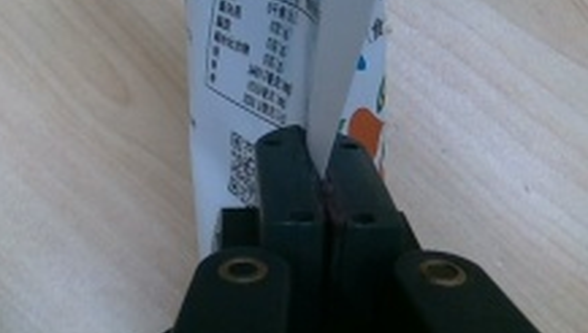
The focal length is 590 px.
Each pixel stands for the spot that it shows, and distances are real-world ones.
Measure the spot at pixel (x=1, y=93) to the spot at pixel (x=556, y=180), straight line.
=> 194 millimeters.
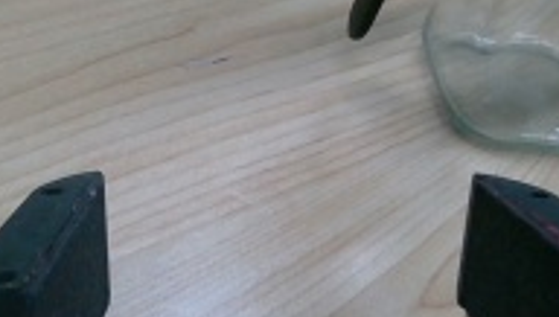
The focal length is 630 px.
Measure the spot at pixel (x=350, y=68) to the spot at pixel (x=499, y=260), straight line.
=> 143 millimeters.
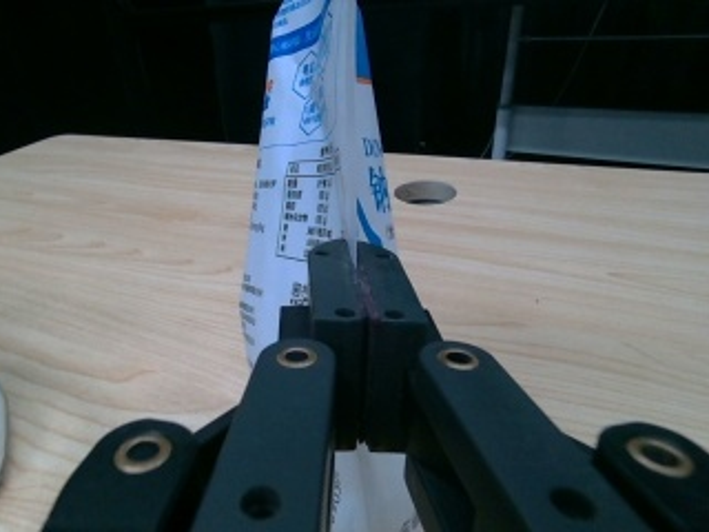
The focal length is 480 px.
Measure the spot at pixel (x=679, y=80) to the spot at pixel (x=114, y=311), straight line.
=> 1498 millimeters.
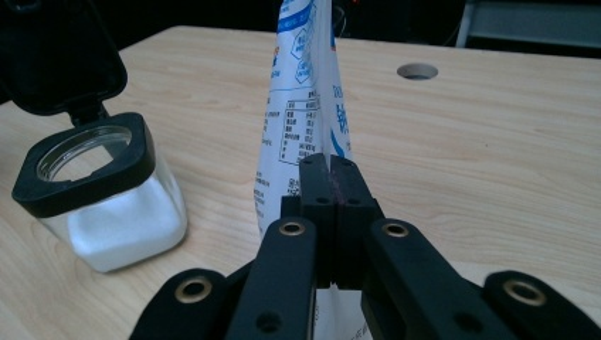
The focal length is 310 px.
Measure the spot at pixel (x=302, y=116) to the spot at pixel (x=564, y=114), straight line.
=> 301 millimeters.
